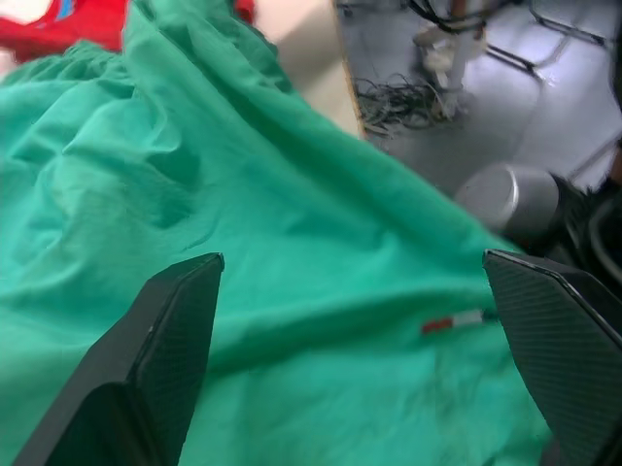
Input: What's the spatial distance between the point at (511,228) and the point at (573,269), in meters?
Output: The direct distance between the point at (511,228) and the point at (573,269) works out to 0.292 m.
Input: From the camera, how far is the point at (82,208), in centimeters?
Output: From the lens, the point at (82,208) is about 15.7 cm away.
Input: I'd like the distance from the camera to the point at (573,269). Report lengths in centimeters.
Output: The distance between the lens and the point at (573,269) is 7.8 cm.
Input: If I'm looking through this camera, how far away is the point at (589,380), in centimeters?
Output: The range from the camera to the point at (589,380) is 6.5 cm.
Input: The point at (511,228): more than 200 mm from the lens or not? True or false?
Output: true
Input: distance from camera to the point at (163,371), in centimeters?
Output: In this image, the depth of the point at (163,371) is roughly 6.5 cm.
